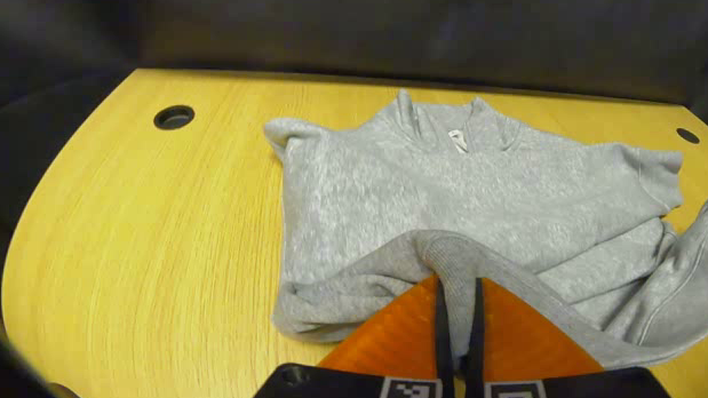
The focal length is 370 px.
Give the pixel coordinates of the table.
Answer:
(124, 248)

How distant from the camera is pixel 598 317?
0.213 m

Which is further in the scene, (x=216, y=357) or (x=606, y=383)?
(x=216, y=357)

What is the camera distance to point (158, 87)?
436mm

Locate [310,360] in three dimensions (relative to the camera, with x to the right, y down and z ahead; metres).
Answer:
(-0.035, 0.117, 0.214)

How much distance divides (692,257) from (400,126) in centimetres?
31.9

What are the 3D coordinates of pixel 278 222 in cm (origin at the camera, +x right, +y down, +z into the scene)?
(-6.3, 2.3, 29.8)

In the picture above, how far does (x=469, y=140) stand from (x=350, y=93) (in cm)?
17.4

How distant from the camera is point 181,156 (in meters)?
0.347

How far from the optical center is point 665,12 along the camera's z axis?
357 mm

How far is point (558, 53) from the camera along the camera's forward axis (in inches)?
17.06

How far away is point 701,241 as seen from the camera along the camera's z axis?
177mm

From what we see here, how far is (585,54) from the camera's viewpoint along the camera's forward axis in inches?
16.94

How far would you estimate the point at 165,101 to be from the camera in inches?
16.34

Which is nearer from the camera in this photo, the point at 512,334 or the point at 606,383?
the point at 606,383

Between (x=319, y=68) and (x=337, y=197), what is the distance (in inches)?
11.32

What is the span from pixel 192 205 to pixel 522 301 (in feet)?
0.895
